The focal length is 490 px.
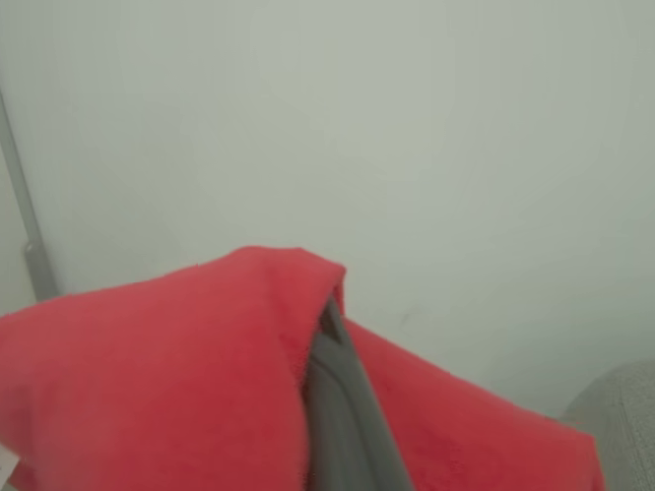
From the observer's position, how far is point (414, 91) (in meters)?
0.665

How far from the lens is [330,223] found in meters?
0.765

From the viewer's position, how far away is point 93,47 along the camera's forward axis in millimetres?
776

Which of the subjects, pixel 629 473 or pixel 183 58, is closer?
pixel 629 473

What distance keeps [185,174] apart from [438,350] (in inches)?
19.65

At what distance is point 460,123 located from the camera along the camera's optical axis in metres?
0.661

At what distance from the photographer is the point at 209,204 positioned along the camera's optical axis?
2.670 ft

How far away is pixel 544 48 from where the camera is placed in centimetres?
60.5

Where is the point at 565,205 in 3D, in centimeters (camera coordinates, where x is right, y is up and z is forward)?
(29.4, 4.8, 66.2)

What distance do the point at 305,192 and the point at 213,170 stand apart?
0.158 m

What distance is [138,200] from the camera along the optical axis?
85.2 centimetres

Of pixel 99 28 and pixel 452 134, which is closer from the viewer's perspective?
pixel 452 134

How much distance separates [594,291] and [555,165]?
0.180 metres

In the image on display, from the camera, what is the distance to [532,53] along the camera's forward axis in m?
0.611

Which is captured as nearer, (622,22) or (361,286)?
(622,22)

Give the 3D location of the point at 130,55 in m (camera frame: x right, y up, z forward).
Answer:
(-0.307, 0.297, 0.763)

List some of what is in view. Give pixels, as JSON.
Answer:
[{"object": "jersey", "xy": [163, 397]}]

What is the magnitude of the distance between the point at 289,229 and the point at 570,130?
0.395 metres
